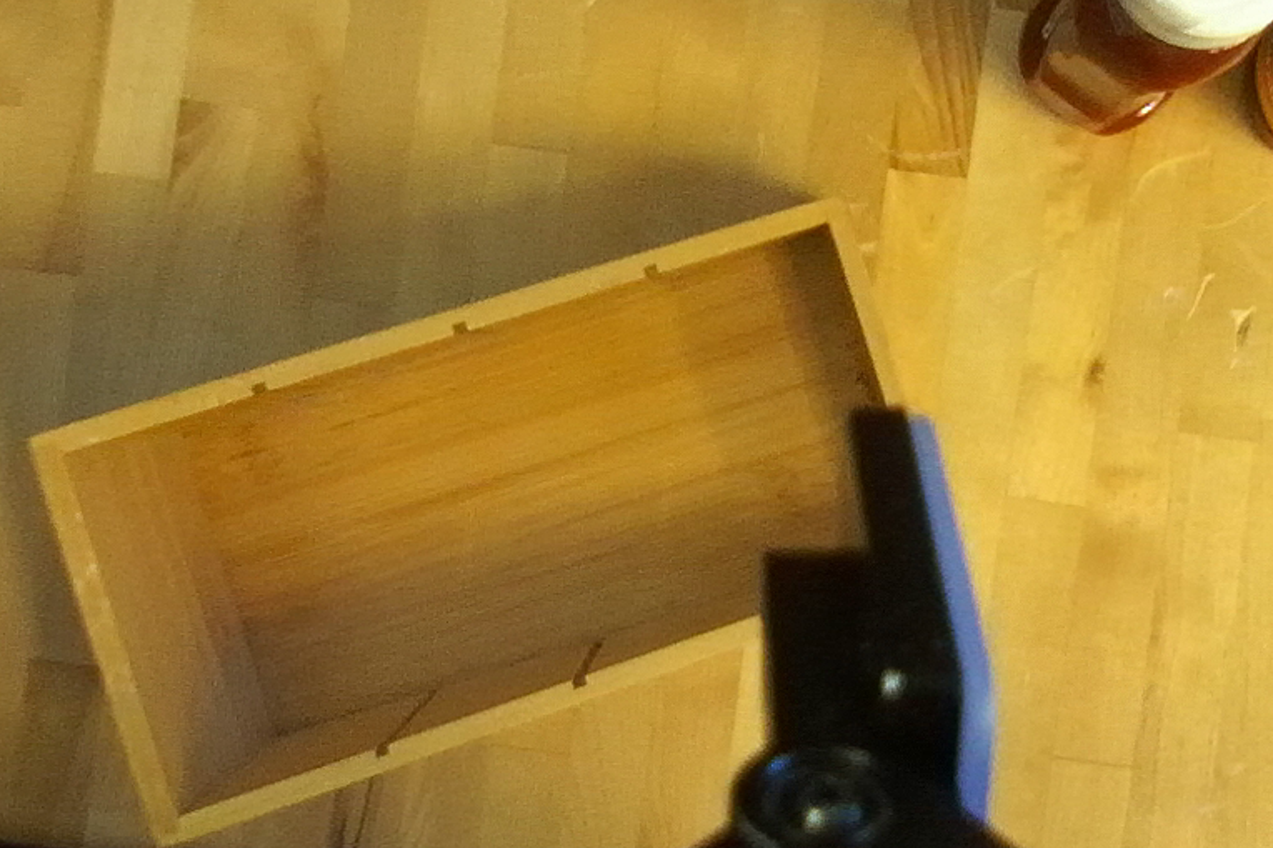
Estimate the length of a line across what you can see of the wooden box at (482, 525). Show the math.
True span ≈ 25.7 cm
Edge pixels: (92, 645), (849, 414)
Span in the image = √((849 − 92)² + (645 − 414)²) = 791 px
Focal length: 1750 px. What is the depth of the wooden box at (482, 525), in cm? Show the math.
Depth = focal length × true span ÷ span in the image = 1750 × 25.7 ÷ 791 = 56.9 cm
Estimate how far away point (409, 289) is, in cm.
62.3
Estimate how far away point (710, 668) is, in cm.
61.5
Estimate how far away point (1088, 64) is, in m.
0.544
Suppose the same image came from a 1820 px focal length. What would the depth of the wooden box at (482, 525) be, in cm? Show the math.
Depth = focal length × true span ÷ span in the image = 1820 × 25.7 ÷ 791 = 59.1 cm
